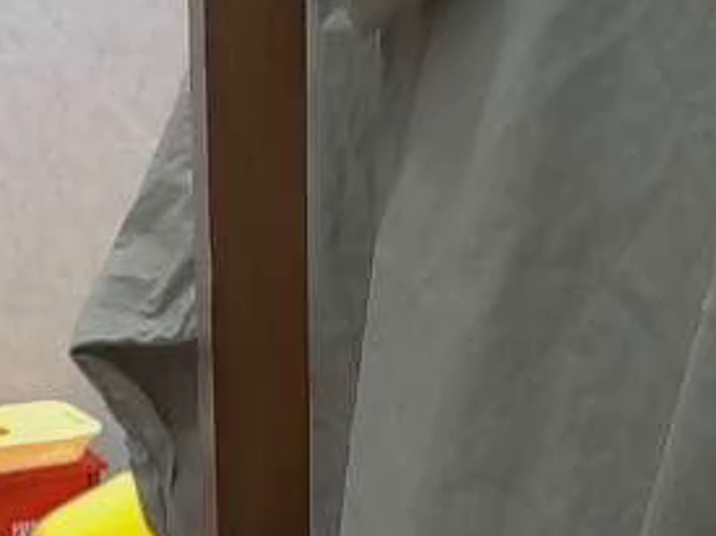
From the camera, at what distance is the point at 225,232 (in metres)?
0.332

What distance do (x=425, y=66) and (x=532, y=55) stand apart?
0.046 m

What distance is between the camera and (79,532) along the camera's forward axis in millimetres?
1534

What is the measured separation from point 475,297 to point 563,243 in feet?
0.076

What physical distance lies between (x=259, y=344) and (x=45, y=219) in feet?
5.619

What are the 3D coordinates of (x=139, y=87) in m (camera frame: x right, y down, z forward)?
(-0.415, -0.339, 2.055)

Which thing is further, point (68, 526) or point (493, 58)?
point (68, 526)

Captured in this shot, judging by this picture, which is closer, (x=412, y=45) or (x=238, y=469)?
(x=412, y=45)

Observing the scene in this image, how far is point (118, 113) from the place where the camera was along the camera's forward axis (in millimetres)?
2031

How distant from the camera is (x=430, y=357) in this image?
239mm

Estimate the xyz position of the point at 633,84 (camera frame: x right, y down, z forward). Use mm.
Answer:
(55, -36, 209)

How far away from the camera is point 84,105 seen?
1988 millimetres

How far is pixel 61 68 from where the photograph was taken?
77.23 inches

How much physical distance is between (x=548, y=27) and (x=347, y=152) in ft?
0.317

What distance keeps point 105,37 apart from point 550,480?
6.279 feet

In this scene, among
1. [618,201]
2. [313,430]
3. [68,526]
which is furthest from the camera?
[68,526]

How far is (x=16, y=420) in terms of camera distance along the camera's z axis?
1.699 m

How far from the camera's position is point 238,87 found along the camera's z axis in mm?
330

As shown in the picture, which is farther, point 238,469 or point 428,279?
point 238,469

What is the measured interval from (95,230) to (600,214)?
1.871m

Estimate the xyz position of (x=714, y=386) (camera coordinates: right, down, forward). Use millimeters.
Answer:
(62, 20, 173)

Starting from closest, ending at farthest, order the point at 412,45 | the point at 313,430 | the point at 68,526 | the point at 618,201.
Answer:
1. the point at 618,201
2. the point at 412,45
3. the point at 313,430
4. the point at 68,526

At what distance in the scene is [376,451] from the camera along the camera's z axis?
0.258 meters
